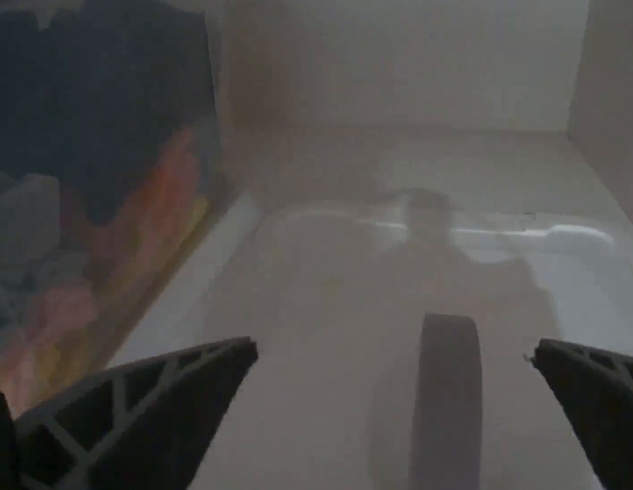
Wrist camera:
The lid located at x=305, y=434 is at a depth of 19.7 centimeters.
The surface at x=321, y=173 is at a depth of 44.6 centimeters.
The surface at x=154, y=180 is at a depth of 30.4 centimeters.
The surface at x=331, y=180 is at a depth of 43.3 centimeters.
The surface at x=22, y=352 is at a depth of 20.2 centimeters.
